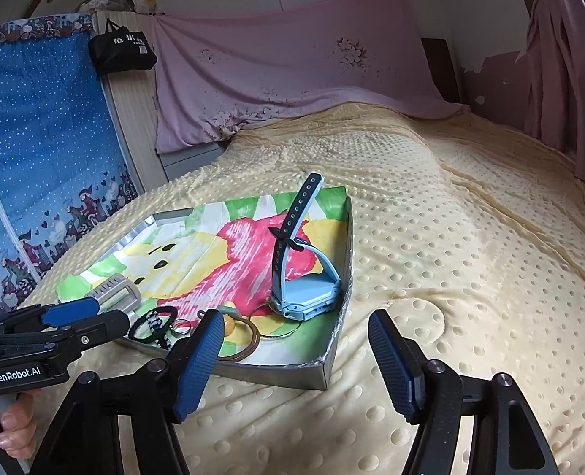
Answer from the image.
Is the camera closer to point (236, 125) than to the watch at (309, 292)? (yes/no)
no

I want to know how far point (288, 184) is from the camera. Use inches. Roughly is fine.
19 inches

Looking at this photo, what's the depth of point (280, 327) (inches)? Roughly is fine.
8 inches

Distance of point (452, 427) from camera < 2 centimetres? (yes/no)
no

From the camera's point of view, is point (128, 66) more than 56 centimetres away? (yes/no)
yes

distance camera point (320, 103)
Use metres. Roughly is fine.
1.13 metres

